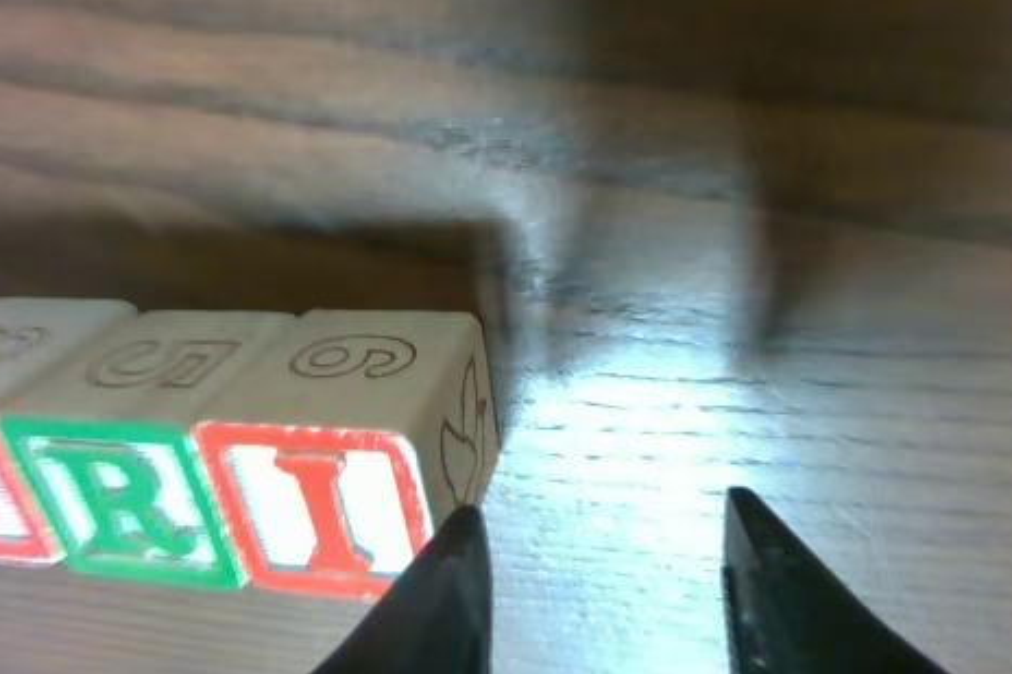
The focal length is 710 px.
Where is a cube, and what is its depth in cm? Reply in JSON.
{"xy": [345, 435], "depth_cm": 8.7}
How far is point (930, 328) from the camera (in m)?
0.100
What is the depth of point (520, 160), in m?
0.098
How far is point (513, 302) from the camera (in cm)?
10.8
